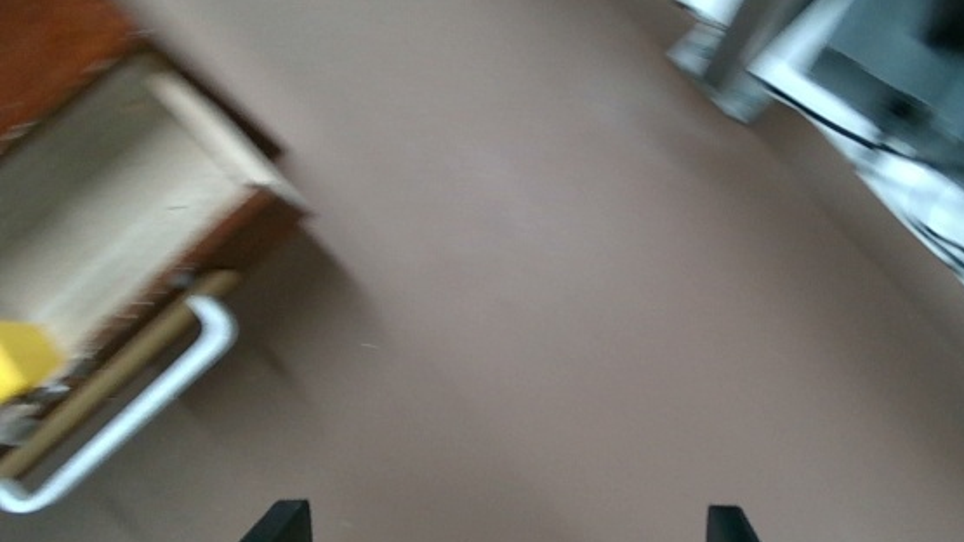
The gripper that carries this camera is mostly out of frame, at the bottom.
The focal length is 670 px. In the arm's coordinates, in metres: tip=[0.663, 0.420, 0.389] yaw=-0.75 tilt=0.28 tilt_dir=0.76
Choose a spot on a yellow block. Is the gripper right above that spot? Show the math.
Yellow block: pixel (28, 353)
Where the gripper would land: (536, 428)
Offset right in the image ≈ -0.293 m
Offset up in the image ≈ 0.055 m
Image right, in the arm's axes = (cos(yaw), sin(yaw)) = (cos(-0.75), sin(-0.75)) = (0.732, -0.682)
Image up, in the arm's axes = (-sin(yaw), cos(yaw)) = (0.682, 0.732)
Move = offset right · image right + offset up · image up = -0.293 · (0.732, -0.682) + 0.055 · (0.682, 0.732) = (-0.177, 0.240) m
New position = tip + move = (0.663, 0.420) + (-0.177, 0.240) = (0.486, 0.660) m
Length of the move = √((-0.177)² + 0.240²) = 0.298 m
Lined up (within 0.02 m)? 0.298 ≥ 0.02, so no
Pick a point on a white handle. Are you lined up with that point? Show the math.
White handle: pixel (217, 325)
Where the gripper would land: (536, 428)
Offset right in the image ≈ -0.193 m
Offset up in the image ≈ 0.072 m
Image right, in the arm's axes = (cos(yaw), sin(yaw)) = (cos(-0.75), sin(-0.75)) = (0.732, -0.682)
Image up, in the arm's axes = (-sin(yaw), cos(yaw)) = (0.682, 0.732)
Move = offset right · image right + offset up · image up = -0.193 · (0.732, -0.682) + 0.072 · (0.682, 0.732) = (-0.092, 0.184) m
New position = tip + move = (0.663, 0.420) + (-0.092, 0.184) = (0.571, 0.604) m
Length of the move = √((-0.092)² + 0.184²) = 0.206 m
Lined up (within 0.02 m)? 0.206 ≥ 0.02, so no
